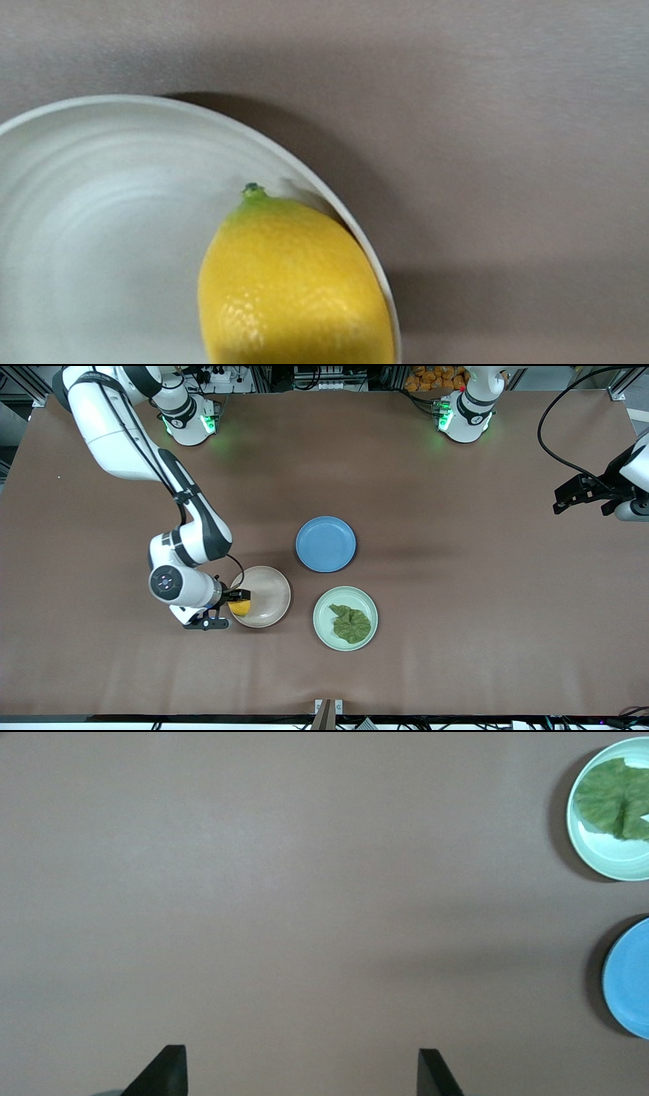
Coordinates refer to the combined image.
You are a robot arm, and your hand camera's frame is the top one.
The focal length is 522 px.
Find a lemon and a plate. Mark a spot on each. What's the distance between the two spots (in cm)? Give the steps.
Lemon: pixel (296, 321), depth ≈ 15.7 cm
Plate: pixel (62, 267), depth ≈ 21.9 cm
Difference across the image ≈ 10.7 cm
Depth difference = 21.9 - 15.7 = 6.2 cm
Total distance = √(difference across the image² + depth difference²) = √(10.7² + 6.2²) = 12.4 cm
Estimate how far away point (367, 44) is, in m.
0.193
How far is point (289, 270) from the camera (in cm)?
16.1
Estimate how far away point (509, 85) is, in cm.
19.2
